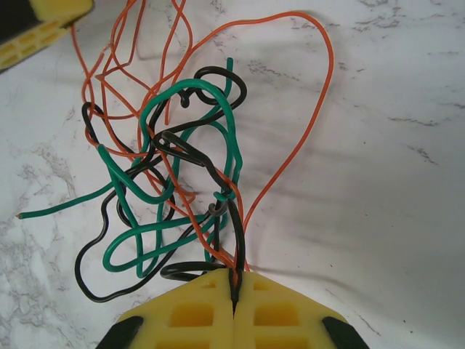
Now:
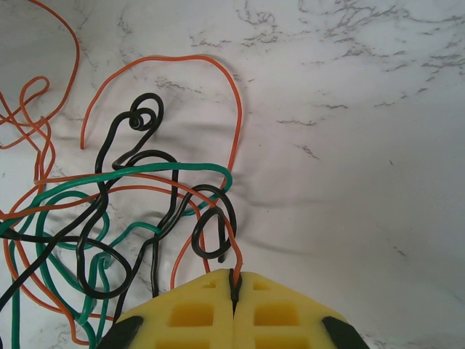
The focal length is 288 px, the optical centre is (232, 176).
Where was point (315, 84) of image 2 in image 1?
[443, 79]
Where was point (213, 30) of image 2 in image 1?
[320, 12]
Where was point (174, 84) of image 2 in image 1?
[269, 69]
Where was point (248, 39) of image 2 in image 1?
[362, 23]
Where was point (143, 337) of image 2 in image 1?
on the gripper
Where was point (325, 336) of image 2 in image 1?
on the gripper
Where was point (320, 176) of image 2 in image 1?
[437, 184]
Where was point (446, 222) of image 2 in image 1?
out of view
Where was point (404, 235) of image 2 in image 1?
out of view
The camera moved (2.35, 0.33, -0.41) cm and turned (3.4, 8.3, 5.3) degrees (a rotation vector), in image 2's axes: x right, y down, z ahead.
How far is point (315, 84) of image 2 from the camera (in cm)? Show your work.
Match in image 1: (443, 79)
Lens distortion: small
With the camera's turn undone = (443, 79) rotated by (-3.4, -8.3, -5.3) degrees = (374, 90)
Parallax in x = 374 − 315 = 59 px
Pixels from centre = 374 − 232 = 142 px
Depth = (focal length × move right − pixels from centre × move ahead) / parallax = (288 × 2.35 − 142 × (-0.41)) / 59 = (676.8 − (-58.22)) / 59 = 735.02 / 59 = 12.5 cm
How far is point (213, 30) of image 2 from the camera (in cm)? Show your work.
Match in image 1: (320, 12)
Lens distortion: small
With the camera's turn undone = (320, 12) rotated by (-3.4, -8.3, -5.3) degrees = (260, 33)
Parallax in x = 260 − 213 = 47 px
Pixels from centre = 260 − 232 = 28 px
Depth = (focal length × move right − pixels from centre × move ahead) / parallax = (288 × 2.35 − 28 × (-0.41)) / 47 = (676.8 − (-11.48)) / 47 = 688.28 / 47 = 14.6 cm
